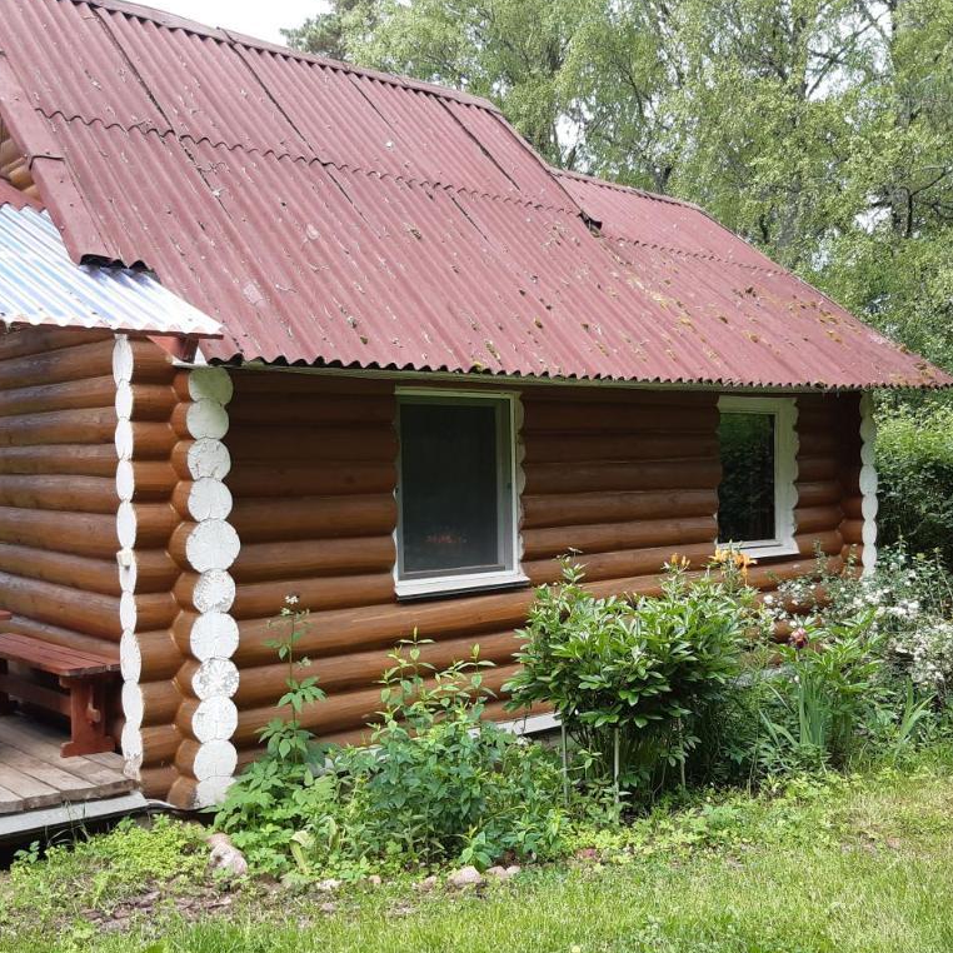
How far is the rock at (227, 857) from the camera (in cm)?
580.5
